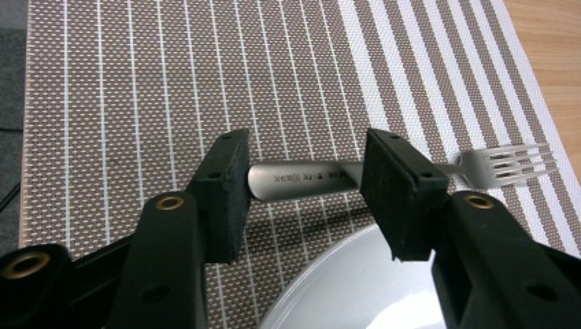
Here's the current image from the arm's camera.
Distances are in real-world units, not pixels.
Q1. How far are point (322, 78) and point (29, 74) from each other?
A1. 13.1 centimetres

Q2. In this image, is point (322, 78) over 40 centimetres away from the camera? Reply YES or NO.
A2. NO

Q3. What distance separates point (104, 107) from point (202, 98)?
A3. 4.1 centimetres

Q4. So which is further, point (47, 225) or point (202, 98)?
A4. point (202, 98)

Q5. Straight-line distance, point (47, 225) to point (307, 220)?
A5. 10.2 centimetres

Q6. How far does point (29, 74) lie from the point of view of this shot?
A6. 12.1 centimetres

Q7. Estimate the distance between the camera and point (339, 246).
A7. 12.0 centimetres

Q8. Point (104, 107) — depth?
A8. 12.6 centimetres

